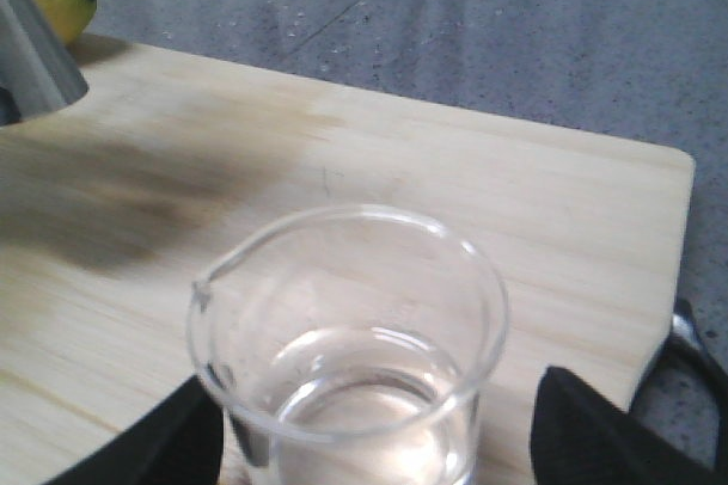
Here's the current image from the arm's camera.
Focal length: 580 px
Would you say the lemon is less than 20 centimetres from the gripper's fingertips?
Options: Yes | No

No

